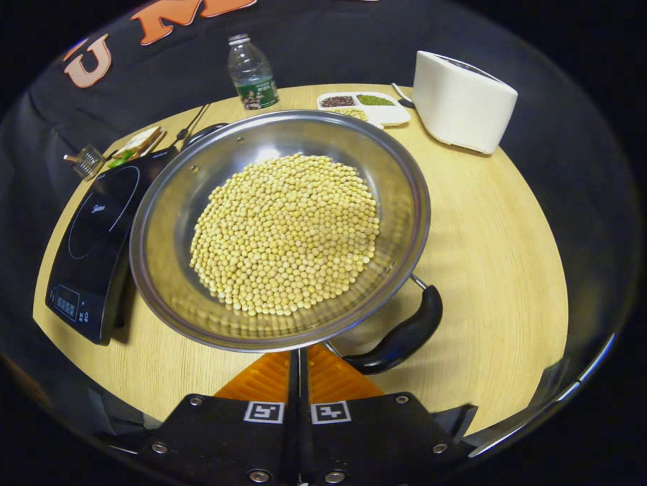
Are the camera and the induction cooktop at (94, 244) separated by more than 8.5 centimeters? Yes or no?
=> yes
what is distance of the surface at (188, 185) to the camera
Measure in cm.
=> 20.5
Please estimate how far the surface at (317, 409) lies from the induction cooktop at (94, 244). Measure in cm.
=> 34.6
depth check: the surface at (259, 170) vs the surface at (229, 359), which is farther
=> surface at (259, 170)
Compute the depth of the surface at (326, 391) in camera coordinates. Measure in cm.
=> 7.9
How far is the surface at (317, 409) from me, looking through this camera (cm)?
=> 5.9
What's the z-distance of the surface at (192, 181) from the camera (cm)?
=> 20.8
how far the surface at (229, 359) from the surface at (152, 202)
Measure in cm.
=> 18.8
